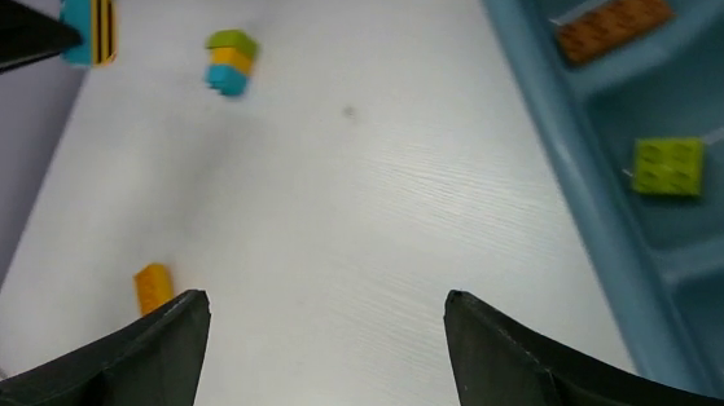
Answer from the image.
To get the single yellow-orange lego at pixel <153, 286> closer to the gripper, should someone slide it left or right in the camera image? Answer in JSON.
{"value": "right"}
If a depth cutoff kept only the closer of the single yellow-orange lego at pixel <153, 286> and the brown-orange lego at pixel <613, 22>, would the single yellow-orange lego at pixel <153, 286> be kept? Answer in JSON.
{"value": "no"}
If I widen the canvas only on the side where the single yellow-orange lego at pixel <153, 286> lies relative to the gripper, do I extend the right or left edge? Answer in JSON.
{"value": "left"}
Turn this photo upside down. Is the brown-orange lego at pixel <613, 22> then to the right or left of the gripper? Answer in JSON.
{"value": "left"}
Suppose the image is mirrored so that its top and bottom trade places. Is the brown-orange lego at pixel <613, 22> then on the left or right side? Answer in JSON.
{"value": "right"}
